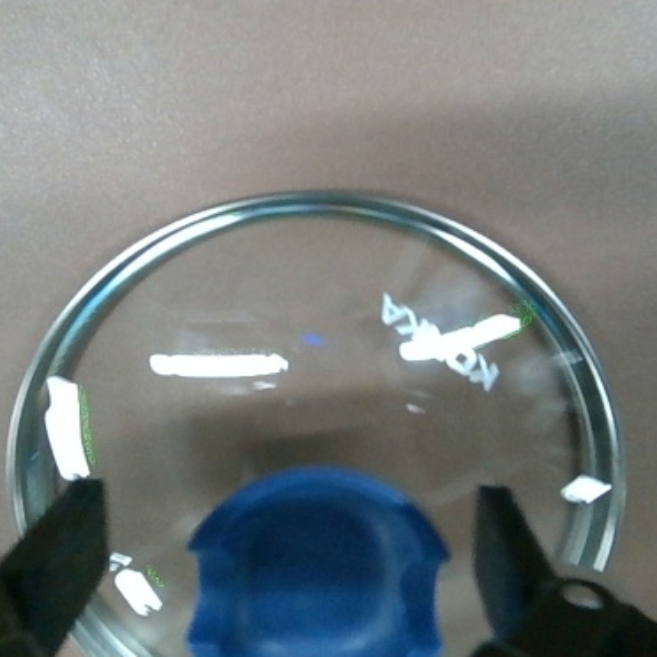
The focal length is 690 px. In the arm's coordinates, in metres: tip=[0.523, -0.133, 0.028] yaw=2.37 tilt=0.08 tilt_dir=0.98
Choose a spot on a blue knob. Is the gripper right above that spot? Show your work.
Blue knob: pixel (318, 574)
Where the gripper would land: (291, 529)
Error right in the image: about 0.007 m
Error up in the image: about -0.003 m
Image right, in the arm's axes = (cos(yaw), sin(yaw)) = (cos(2.37), sin(2.37)) = (-0.717, 0.697)
Image up, in the arm's axes = (-sin(yaw), cos(yaw)) = (-0.697, -0.717)
Move = error right * image right + error up * image up = 0.007 * (-0.717, 0.697) + (-0.003) * (-0.697, -0.717) = (-0.003, 0.007) m
Goal = tip + move = (0.523, -0.133) + (-0.003, 0.007) = (0.520, -0.126) m
Length of the move = sqrt((-0.003)^2 + 0.007^2) = 0.008 m
Lined up (within 0.02 m)? 0.008 < 0.02, so yes
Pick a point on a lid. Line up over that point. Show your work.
Lid: pixel (331, 370)
Where the gripper would land: (291, 529)
Error right in the image: about 0.010 m
Error up in the image: about 0.030 m
Image right, in the arm's axes = (cos(yaw), sin(yaw)) = (cos(2.37), sin(2.37)) = (-0.717, 0.697)
Image up, in the arm's axes = (-sin(yaw), cos(yaw)) = (-0.697, -0.717)
Move = error right * image right + error up * image up = 0.010 * (-0.717, 0.697) + 0.030 * (-0.697, -0.717) = (-0.028, -0.015) m
Goal = tip + move = (0.523, -0.133) + (-0.028, -0.015) = (0.495, -0.148) m
Length of the move = sqrt((-0.028)^2 + (-0.015)^2) = 0.032 m
Lined up before moving (within 0.02 m)? 0.032 >= 0.02, so no
